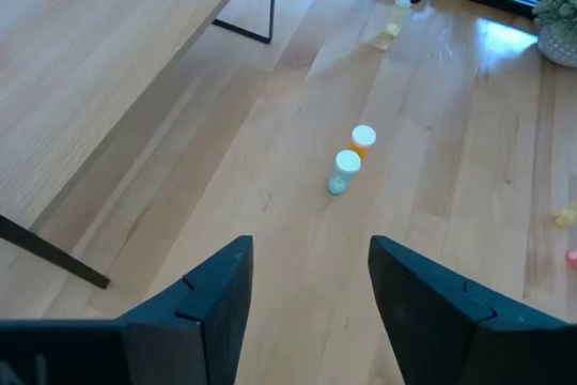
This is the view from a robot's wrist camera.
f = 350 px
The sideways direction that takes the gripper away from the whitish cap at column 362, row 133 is left.
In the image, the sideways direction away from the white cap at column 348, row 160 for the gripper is left.
